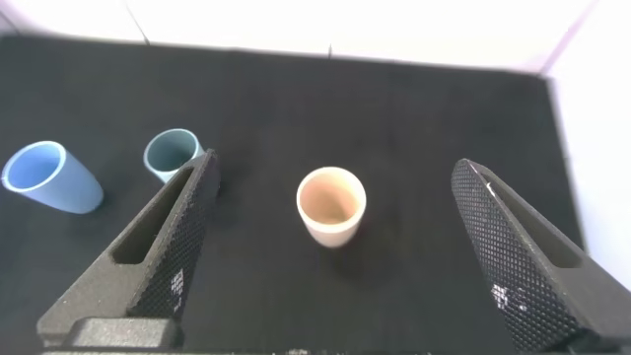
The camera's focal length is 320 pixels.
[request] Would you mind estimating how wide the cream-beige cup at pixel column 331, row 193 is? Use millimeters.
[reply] About 84 millimeters.
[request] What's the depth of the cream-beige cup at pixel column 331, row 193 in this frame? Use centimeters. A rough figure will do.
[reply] About 41 centimeters.
